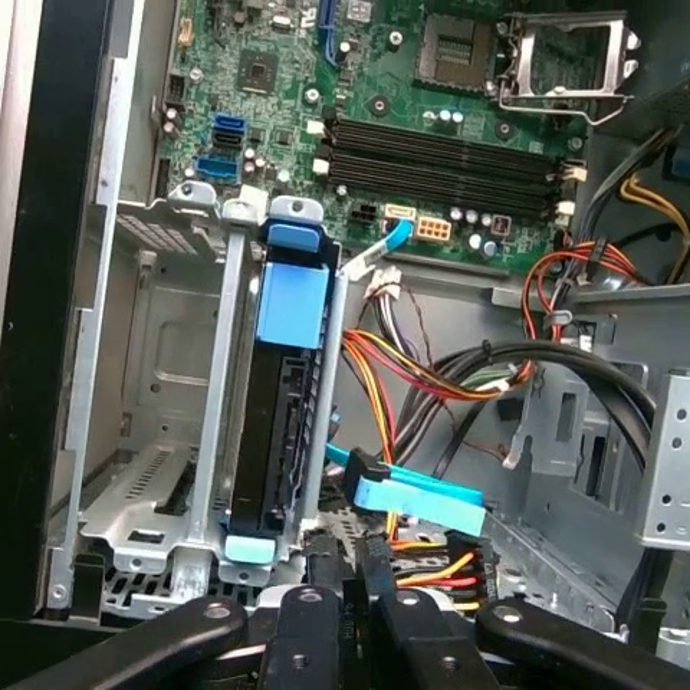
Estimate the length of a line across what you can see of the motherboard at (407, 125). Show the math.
Physical span: about 24.5 cm
Endpoints: (164, 101), (583, 143)
Apparent span = sqrt((583 - 164)^2 + (143 - 101)^2) = 421 px
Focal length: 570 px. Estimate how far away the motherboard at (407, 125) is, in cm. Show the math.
Distance = focal length * physical span / apparent span = 570 * 24.5 / 421 = 33.2 cm
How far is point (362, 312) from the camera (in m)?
0.341
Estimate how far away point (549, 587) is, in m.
0.247
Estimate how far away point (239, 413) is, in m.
0.199
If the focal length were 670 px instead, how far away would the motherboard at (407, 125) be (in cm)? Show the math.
Distance = focal length * physical span / apparent span = 670 * 24.5 / 421 = 39.0 cm
